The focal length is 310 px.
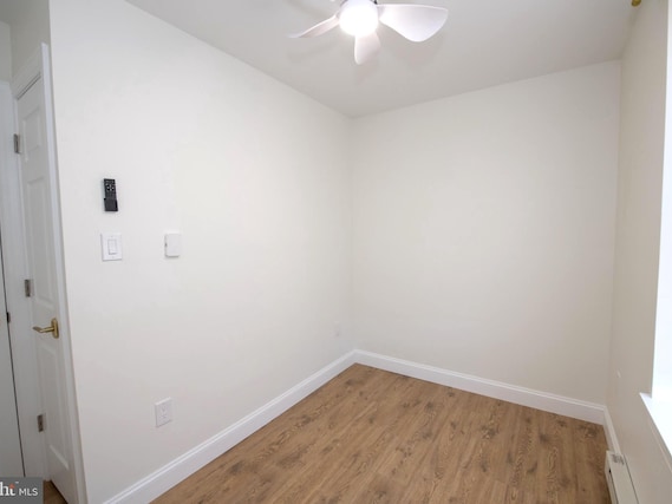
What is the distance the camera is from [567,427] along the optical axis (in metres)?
2.17

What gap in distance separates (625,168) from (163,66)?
268 centimetres

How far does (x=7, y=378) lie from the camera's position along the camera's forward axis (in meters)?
1.68

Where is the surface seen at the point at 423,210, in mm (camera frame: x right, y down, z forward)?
(796, -377, 2820)

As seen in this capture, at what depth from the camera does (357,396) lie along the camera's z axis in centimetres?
267

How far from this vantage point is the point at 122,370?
61.2 inches

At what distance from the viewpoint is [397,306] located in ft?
10.00

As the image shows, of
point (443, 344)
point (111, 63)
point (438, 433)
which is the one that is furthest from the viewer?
point (443, 344)

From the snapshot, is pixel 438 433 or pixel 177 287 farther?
pixel 438 433

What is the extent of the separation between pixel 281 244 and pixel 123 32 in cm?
149

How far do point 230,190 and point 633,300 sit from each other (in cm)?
231

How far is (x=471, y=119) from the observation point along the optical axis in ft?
8.34

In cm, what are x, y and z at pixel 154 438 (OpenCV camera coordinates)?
(-97, 100, 167)

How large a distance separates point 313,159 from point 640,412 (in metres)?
2.54

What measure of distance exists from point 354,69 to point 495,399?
2.79m

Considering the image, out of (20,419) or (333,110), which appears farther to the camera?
(333,110)

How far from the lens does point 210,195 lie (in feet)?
6.28

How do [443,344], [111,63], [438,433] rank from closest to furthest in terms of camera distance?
[111,63] → [438,433] → [443,344]

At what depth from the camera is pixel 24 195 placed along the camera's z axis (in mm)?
1645

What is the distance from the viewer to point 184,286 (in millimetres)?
1798

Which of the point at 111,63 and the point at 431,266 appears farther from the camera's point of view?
the point at 431,266

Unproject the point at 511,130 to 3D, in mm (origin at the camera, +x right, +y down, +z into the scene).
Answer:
(1366, -944, 2400)

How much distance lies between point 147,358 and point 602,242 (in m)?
2.93
